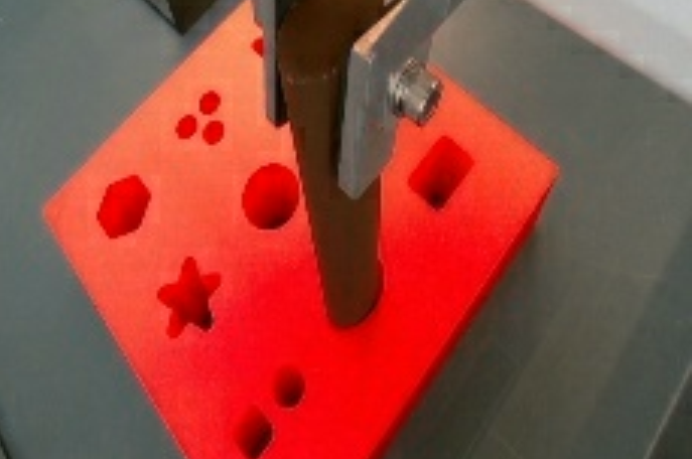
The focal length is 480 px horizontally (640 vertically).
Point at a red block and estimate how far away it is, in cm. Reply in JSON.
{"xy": [279, 412], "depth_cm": 24.0}
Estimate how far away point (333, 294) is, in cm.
22.1
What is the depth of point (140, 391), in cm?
30.5
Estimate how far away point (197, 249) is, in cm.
28.1
